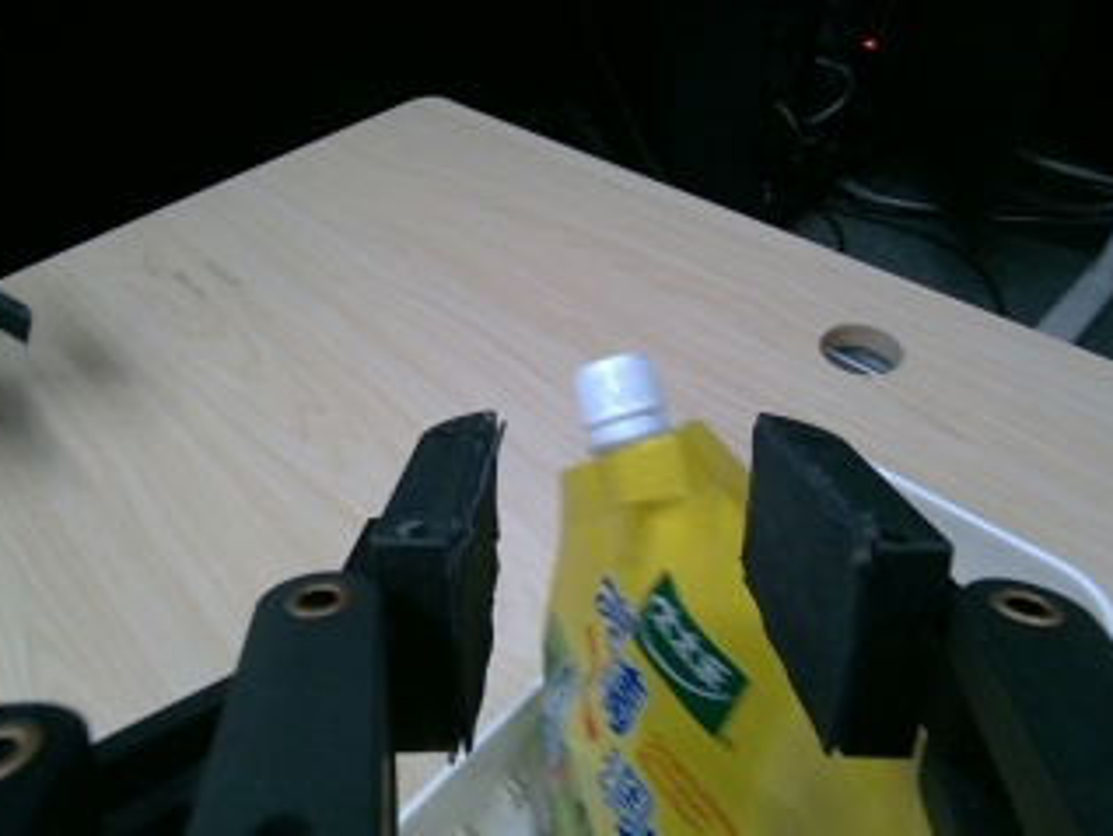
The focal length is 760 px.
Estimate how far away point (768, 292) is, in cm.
51.3
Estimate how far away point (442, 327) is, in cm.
51.7
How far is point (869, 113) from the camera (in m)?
1.67
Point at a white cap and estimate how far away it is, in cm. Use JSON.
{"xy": [624, 414], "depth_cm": 17.5}
